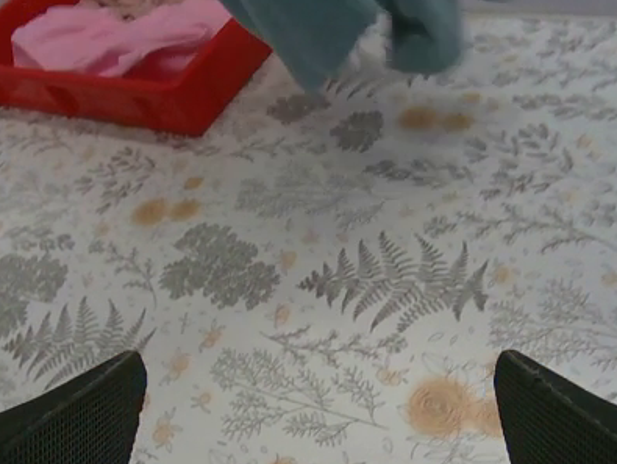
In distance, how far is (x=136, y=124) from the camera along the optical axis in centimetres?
74.3

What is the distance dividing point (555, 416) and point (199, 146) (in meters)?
0.621

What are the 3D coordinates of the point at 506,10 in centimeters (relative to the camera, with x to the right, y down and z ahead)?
(22.5, -25.0, 70.8)

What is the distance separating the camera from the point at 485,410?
0.405 meters

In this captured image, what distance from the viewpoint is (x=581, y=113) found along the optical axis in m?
0.568

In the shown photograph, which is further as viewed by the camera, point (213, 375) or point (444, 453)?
point (213, 375)

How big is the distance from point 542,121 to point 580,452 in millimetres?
528

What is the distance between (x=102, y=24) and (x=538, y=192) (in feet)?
2.084

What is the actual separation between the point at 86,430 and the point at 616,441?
0.090m

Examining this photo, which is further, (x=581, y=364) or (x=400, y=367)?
(x=400, y=367)

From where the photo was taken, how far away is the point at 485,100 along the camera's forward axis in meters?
0.615

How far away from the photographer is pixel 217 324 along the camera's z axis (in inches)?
20.34

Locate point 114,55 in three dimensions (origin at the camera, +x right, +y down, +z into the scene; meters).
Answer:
(-0.219, -0.198, 0.717)

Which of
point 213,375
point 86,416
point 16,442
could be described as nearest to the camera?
point 16,442

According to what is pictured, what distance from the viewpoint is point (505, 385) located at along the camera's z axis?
13.8 cm

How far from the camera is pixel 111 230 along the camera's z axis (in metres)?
0.636

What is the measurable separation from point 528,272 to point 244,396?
239 mm

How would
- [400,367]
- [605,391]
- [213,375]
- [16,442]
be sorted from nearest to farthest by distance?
[16,442] → [605,391] → [400,367] → [213,375]

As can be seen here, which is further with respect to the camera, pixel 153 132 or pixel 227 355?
pixel 153 132

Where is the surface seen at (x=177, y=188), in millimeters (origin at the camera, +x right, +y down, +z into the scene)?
(-137, -45, 652)

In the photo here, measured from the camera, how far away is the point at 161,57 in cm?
68.7

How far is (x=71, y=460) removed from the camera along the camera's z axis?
0.342 ft

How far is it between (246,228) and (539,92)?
31.3 cm
